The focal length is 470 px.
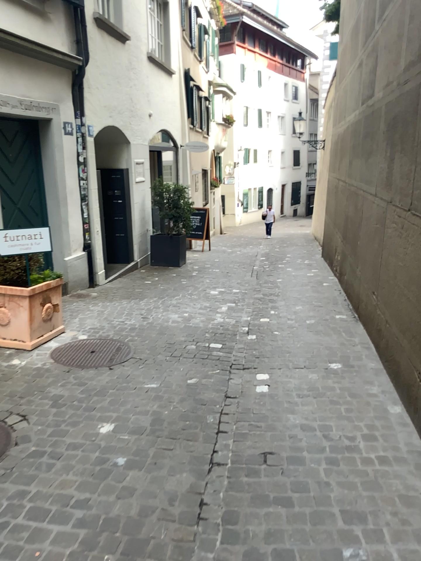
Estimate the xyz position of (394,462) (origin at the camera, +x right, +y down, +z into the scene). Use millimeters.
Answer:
(966, 982, 2426)

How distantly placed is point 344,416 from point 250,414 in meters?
0.59

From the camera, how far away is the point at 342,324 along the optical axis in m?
4.81

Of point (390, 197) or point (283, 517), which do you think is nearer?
point (283, 517)

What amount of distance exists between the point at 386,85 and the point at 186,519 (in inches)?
142

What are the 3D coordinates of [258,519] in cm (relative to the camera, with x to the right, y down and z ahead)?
(22, 108, 206)

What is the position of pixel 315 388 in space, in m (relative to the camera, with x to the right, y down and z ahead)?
(0.77, 0.82, 3.36)

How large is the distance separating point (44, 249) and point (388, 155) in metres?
3.11

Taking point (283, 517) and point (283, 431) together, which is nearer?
point (283, 517)

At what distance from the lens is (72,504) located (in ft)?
7.01

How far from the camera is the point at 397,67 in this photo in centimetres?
369

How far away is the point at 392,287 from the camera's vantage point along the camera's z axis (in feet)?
12.0

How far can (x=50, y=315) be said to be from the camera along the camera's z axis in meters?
4.35

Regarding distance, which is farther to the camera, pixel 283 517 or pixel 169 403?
pixel 169 403

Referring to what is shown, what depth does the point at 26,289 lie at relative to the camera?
4.08 metres

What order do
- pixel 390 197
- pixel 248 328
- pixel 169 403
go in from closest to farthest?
pixel 169 403 < pixel 390 197 < pixel 248 328

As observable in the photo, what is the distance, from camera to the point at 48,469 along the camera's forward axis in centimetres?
239

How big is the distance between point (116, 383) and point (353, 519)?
196cm

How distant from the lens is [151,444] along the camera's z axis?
264 centimetres

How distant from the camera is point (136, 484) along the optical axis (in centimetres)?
229

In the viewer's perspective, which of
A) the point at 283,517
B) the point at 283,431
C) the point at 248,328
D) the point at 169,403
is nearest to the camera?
the point at 283,517

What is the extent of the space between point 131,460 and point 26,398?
1083 mm

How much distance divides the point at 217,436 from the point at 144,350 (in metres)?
1.57
